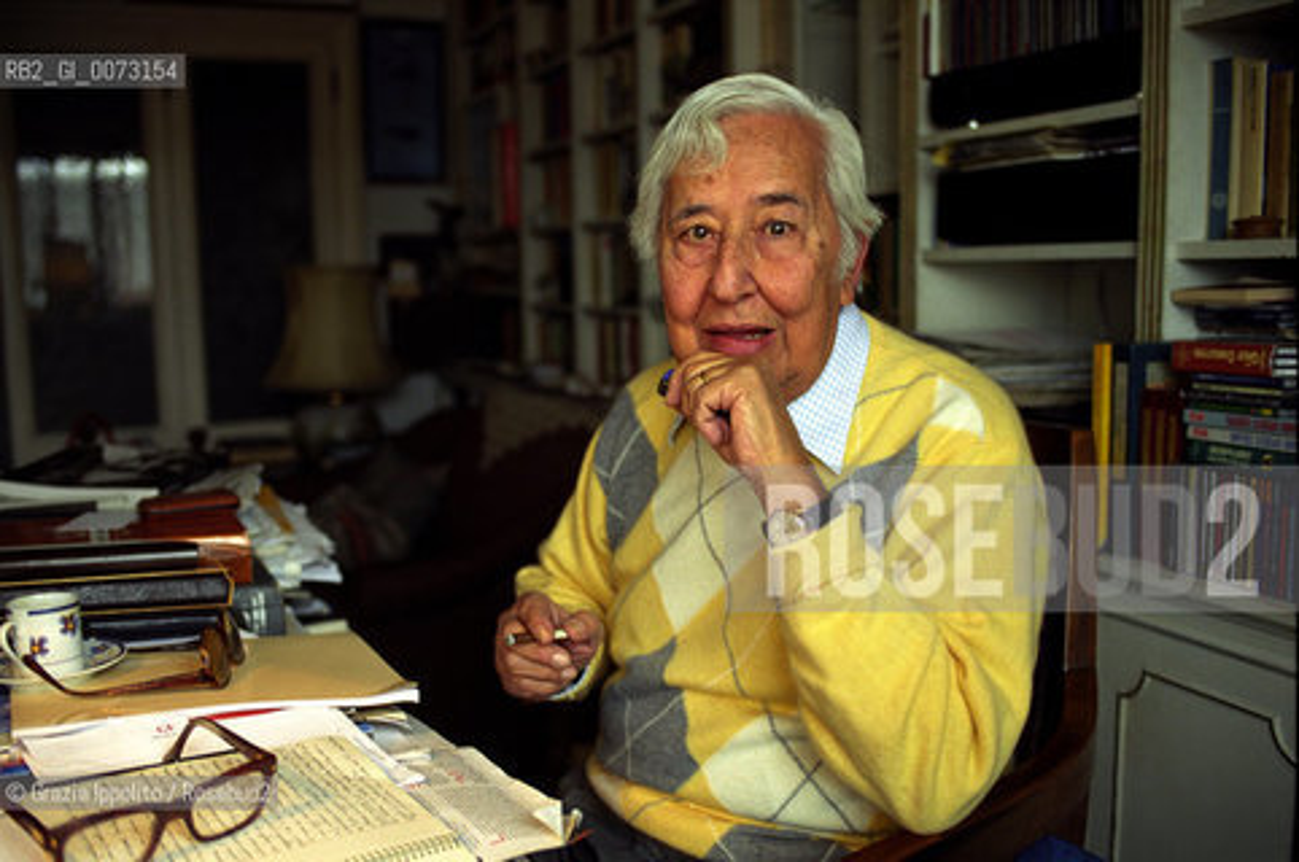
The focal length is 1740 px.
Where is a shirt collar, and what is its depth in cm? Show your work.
Pixel: (828, 394)
Edges: (801, 440), (869, 327)
Apparent span = sqrt((869 - 801)^2 + (440 - 327)^2) = 132 px
Physical span: about 14.4 cm
Distance = focal length * physical span / apparent span = 1740 * 14.4 / 132 = 189.8 cm
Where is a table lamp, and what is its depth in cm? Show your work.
Pixel: (332, 356)
Edges: (330, 268), (335, 448)
Apparent span = sqrt((335 - 330)^2 + (448 - 268)^2) = 180 px
Physical span: about 47.3 cm
Distance = focal length * physical span / apparent span = 1740 * 47.3 / 180 = 457.2 cm
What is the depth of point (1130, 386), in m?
2.233
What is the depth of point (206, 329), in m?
5.389
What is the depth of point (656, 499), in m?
2.032
